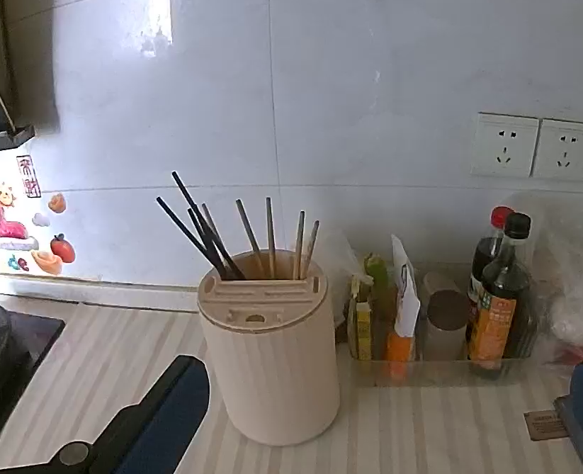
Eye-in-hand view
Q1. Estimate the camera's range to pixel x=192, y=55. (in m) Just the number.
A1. 0.468

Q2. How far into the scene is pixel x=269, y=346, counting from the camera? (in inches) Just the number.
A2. 14.2

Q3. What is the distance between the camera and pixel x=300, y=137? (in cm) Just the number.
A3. 49.5

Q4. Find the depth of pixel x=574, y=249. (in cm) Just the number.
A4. 42.5

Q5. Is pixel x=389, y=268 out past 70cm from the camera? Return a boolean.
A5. false

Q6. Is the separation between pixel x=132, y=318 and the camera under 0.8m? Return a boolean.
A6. true

